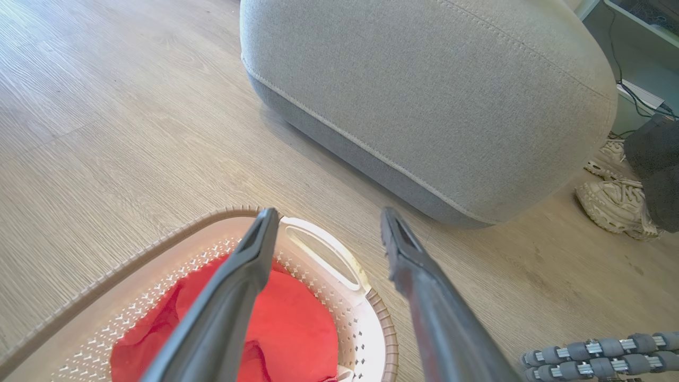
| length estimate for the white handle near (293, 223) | 10.9 cm |
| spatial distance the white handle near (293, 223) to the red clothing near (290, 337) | 11.5 cm |
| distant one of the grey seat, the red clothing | The grey seat |
